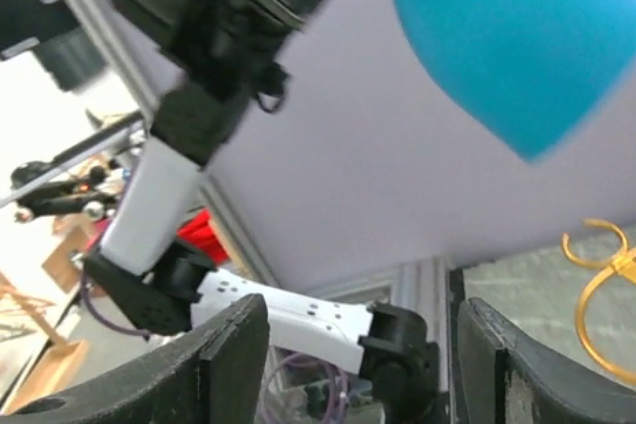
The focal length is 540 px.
Please estimate the fingertips' distance from the blue bowl located at (511, 24). Measure in cm.
11.6
